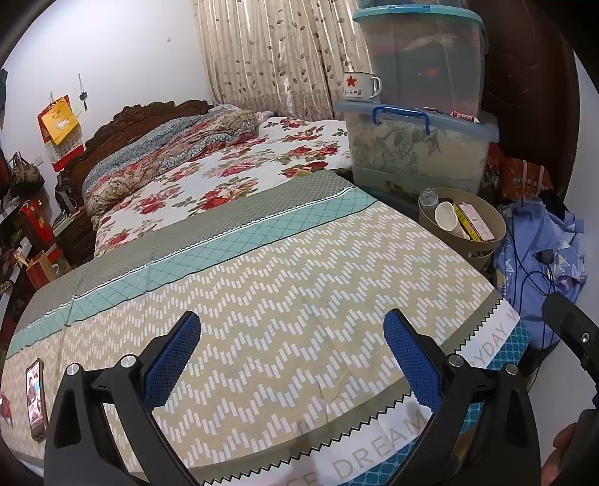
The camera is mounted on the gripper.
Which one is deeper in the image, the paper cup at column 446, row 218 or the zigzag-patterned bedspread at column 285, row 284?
The paper cup lies farther out.
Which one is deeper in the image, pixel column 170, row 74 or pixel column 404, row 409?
Pixel column 170, row 74 lies farther out.
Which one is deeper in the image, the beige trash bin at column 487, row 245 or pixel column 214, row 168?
Pixel column 214, row 168 lies farther out.
